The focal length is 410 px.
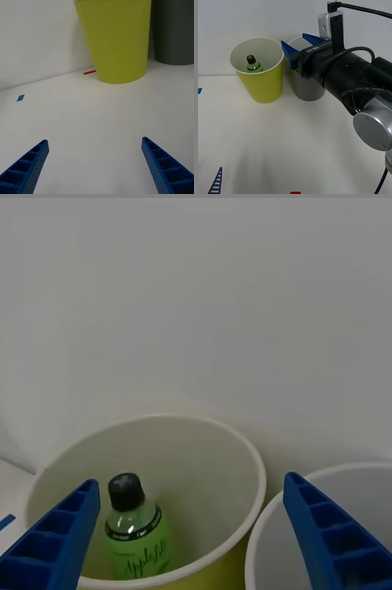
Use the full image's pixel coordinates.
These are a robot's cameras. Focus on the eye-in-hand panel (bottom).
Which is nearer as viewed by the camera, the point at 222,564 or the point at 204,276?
the point at 222,564

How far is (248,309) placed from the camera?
1.109ft

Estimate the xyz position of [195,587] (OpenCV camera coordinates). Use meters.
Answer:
(0.000, 0.132, 0.284)

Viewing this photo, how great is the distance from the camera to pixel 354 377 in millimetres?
317

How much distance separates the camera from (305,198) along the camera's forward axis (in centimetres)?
27.6

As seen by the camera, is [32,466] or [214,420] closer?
[214,420]

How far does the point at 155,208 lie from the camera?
1.122 feet

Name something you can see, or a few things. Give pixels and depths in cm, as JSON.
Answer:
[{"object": "PET bottle", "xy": [135, 537], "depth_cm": 35.3}]

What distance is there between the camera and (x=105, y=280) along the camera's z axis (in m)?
0.411

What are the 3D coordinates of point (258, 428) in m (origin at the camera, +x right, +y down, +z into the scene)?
(0.060, 0.033, 0.398)

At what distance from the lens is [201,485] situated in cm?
43.8

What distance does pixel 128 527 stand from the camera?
35.8 centimetres

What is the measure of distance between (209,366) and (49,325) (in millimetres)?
228

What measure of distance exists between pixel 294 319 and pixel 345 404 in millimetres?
81

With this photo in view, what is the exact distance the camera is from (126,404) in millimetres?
492

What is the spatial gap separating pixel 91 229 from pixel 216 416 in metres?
0.223

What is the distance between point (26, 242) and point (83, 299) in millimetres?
98

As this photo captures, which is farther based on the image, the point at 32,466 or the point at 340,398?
the point at 32,466
